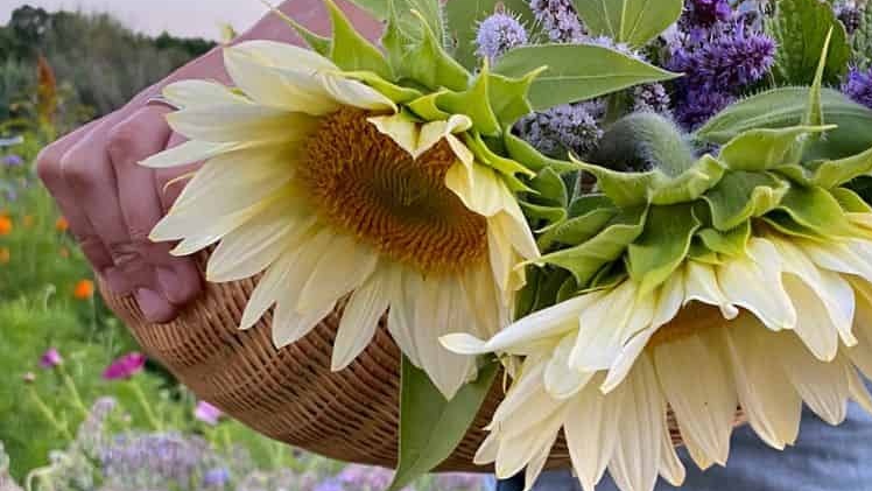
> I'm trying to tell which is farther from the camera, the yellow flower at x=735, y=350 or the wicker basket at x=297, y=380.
the wicker basket
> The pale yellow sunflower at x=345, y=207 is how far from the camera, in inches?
28.2 inches
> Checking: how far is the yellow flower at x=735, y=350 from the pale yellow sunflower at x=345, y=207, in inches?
5.8 inches
